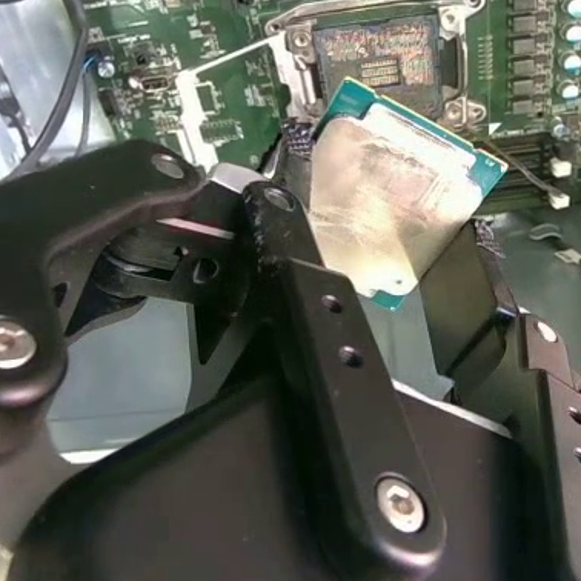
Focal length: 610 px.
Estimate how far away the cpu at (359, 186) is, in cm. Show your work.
Physical span ≈ 4.0 cm
Edges: (310, 159), (451, 237)
Span in pixels = √((451 - 310)² + (237 - 159)²) = 161 px
Depth = focal length × physical span / span in pixels = 610 × 4.0 / 161 = 15.2 cm
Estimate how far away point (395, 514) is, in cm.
6.1
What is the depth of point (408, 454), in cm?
6.8
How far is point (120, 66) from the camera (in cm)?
30.1
